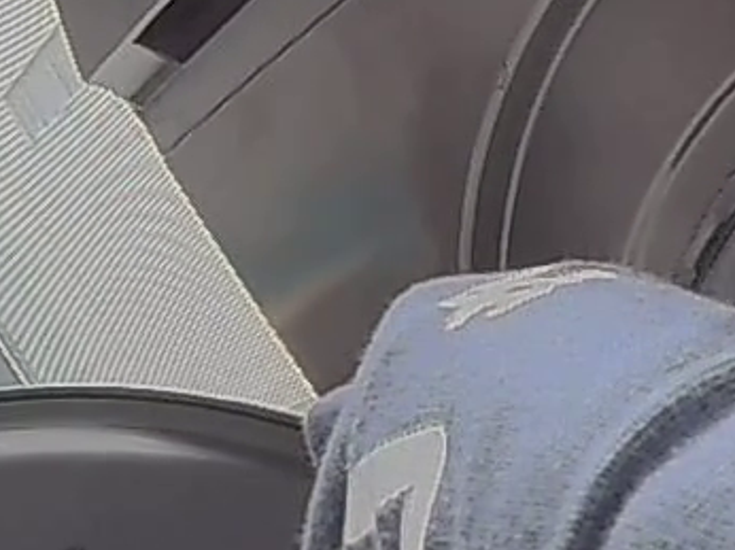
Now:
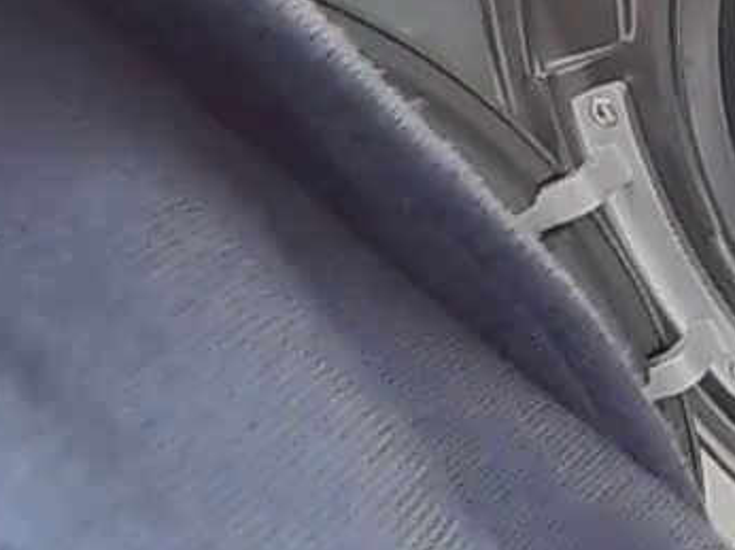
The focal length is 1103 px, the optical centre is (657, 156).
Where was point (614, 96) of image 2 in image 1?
hidden
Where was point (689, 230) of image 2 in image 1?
out of view
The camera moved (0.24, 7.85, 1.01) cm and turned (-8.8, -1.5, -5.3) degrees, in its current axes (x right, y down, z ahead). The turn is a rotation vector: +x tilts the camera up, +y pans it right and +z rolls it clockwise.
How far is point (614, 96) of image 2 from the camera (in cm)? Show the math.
Match in image 1: hidden, so can't triangulate
Depth ≈ 38.2 cm
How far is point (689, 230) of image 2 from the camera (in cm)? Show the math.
Match in image 1: out of view, so can't triangulate
Depth ≈ 39.6 cm
